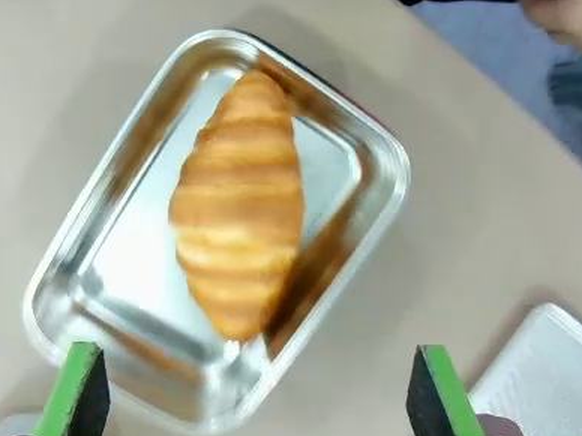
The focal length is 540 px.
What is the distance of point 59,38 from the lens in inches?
10.60

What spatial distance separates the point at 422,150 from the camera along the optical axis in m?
0.306

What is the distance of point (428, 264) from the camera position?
320 millimetres

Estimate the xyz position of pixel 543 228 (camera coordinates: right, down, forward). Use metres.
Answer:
(0.163, 0.008, 0.325)

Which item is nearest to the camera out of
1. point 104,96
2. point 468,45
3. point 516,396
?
point 104,96

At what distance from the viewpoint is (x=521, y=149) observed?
0.312 m

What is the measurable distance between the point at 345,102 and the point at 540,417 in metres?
0.280

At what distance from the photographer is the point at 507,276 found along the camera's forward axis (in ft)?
1.077

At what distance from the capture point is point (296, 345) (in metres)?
0.262

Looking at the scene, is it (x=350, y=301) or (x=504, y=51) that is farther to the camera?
(x=504, y=51)

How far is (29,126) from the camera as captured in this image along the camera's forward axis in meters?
0.278

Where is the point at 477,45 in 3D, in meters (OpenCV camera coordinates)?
(0.442, -0.400, 1.181)

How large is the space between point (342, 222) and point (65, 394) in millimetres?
205

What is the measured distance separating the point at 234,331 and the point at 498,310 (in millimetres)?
172

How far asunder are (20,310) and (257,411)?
160 mm

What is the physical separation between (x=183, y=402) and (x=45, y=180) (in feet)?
0.479

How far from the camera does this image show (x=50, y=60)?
27.1 cm

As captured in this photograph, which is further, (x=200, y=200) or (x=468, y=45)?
(x=468, y=45)

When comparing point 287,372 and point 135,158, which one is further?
point 287,372

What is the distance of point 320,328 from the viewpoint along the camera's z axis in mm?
322

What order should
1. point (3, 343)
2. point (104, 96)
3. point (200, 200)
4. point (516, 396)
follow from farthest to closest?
point (516, 396) → point (3, 343) → point (104, 96) → point (200, 200)

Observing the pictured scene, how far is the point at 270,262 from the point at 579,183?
0.694 feet

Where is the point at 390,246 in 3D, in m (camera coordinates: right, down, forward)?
(0.059, 0.017, 0.316)
